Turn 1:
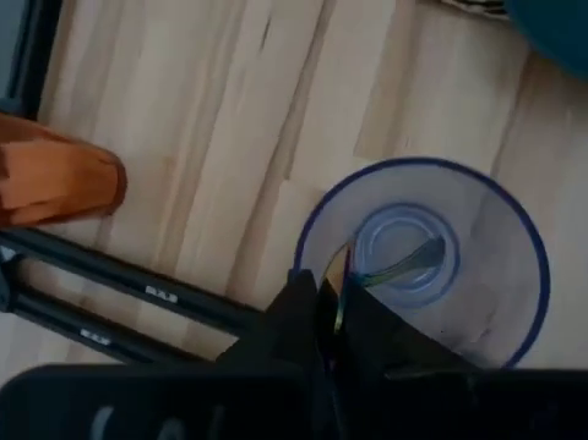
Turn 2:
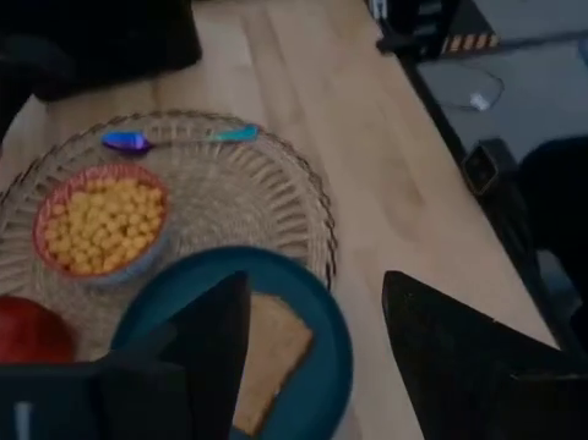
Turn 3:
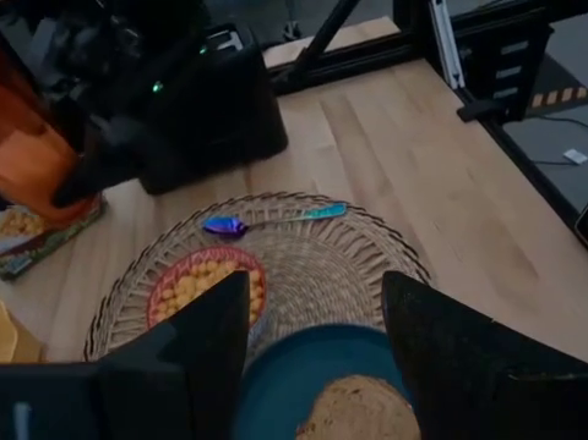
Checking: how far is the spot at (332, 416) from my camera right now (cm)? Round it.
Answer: Around 32 centimeters.
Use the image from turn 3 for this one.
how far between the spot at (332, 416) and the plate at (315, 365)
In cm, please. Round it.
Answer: Approximately 5 centimeters.
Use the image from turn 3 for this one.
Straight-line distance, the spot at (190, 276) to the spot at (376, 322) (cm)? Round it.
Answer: Looks like 19 centimeters.
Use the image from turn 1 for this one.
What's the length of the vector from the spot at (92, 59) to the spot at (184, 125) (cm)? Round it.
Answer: Close to 11 centimeters.
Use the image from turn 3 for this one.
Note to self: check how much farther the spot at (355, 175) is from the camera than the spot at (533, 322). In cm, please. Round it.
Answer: 17 centimeters, approximately.
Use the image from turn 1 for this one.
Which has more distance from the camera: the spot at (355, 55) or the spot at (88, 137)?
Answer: The spot at (88, 137) is the farther one.
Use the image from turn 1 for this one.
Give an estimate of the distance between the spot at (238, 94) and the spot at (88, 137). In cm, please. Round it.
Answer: I'd say 14 centimeters.
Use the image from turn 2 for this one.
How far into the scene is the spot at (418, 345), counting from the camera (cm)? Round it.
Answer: About 8 centimeters from the camera.
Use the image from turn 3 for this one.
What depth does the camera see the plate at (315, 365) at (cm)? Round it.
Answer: I'd estimate 36 centimeters.
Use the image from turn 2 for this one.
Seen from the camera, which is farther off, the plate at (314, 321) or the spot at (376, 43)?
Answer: The spot at (376, 43) is the more distant one.
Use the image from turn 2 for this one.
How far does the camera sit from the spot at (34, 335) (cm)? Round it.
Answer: Depth: 29 centimeters.
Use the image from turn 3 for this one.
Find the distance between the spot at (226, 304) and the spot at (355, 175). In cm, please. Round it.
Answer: It's about 47 centimeters.
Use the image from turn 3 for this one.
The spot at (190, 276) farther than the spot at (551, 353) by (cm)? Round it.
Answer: Roughly 33 centimeters.
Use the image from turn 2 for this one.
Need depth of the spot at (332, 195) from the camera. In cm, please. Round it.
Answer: It's 44 centimeters away.
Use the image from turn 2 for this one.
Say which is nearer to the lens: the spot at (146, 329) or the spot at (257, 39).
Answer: The spot at (146, 329) is closest.
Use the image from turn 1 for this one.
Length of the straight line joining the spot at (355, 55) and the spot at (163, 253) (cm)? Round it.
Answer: About 21 centimeters apart.
